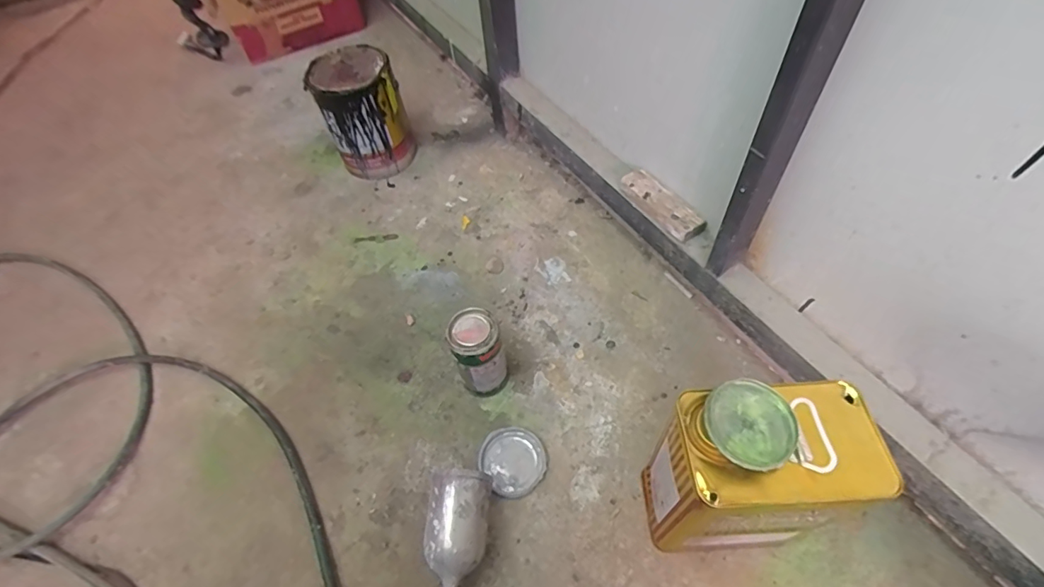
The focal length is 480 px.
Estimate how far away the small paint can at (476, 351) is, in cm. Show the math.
Edge pixels: (463, 309), (492, 394)
True size ~ 13.1 cm
Size in the image = sqrt((492 - 463)**2 + (394 - 309)**2) = 90 px
Depth = focal length * true size / size in the image = 480 * 13.1 / 90 = 69.9 cm
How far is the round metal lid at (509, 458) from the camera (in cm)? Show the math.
Edge pixels: (513, 426), (513, 499)
True size ~ 10.1 cm
Size in the image = 499 - 426 = 73 px
Depth = focal length * true size / size in the image = 480 * 10.1 / 73 = 66.4 cm
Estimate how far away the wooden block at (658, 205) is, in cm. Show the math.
Edge pixels: (625, 174), (697, 235)
True size ~ 14.5 cm
Size in the image = sqrt((697 - 625)**2 + (235 - 174)**2) = 94 px
Depth = focal length * true size / size in the image = 480 * 14.5 / 94 = 74.0 cm
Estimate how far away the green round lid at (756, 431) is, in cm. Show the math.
Edge pixels: (703, 424), (798, 424)
True size ~ 8.4 cm
Size in the image = 798 - 703 = 95 px
Depth = focal length * true size / size in the image = 480 * 8.4 / 95 = 42.4 cm
